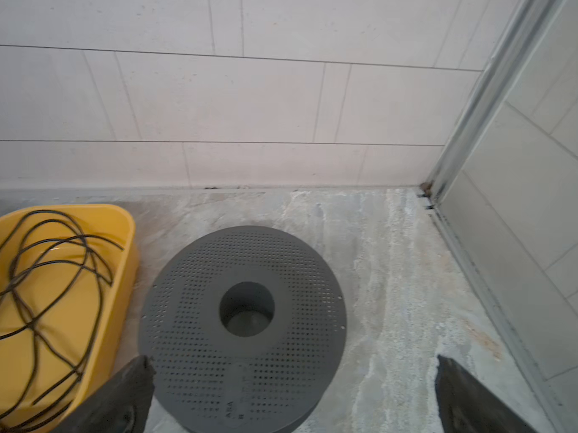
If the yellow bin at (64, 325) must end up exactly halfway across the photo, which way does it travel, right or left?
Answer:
right
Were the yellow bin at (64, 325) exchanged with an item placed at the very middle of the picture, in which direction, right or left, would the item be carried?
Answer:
left
